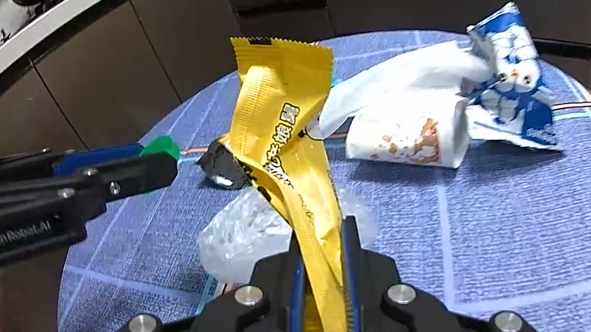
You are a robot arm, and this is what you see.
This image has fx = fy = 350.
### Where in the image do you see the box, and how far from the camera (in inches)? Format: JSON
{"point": null, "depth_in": null}

### Point to a yellow wrapper, then give the depth in inches. Format: JSON
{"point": [289, 127], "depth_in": 5}

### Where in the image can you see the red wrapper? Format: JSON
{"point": null}

### Give a pixel on the paper cup, and its distance along the optical axis in inches. Format: JSON
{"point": [407, 135], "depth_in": 10}

